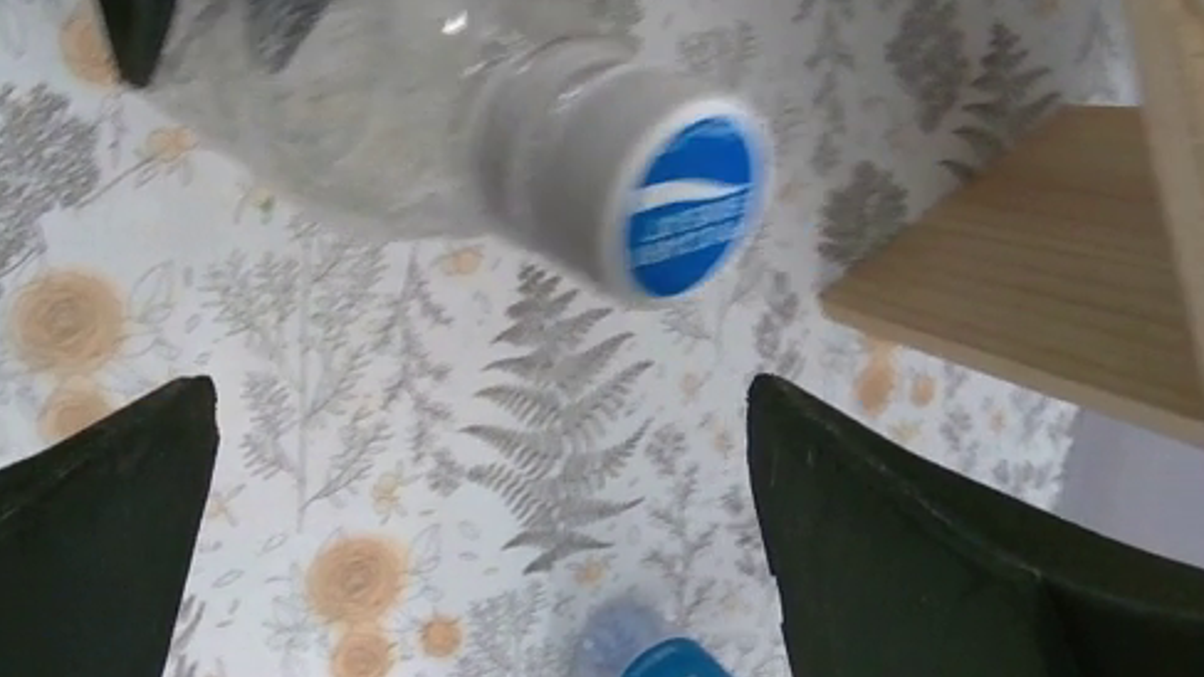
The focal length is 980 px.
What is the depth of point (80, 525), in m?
0.10
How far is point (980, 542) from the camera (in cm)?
8.3
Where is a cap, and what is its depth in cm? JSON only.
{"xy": [621, 169], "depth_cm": 11.4}
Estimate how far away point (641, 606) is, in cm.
50.4
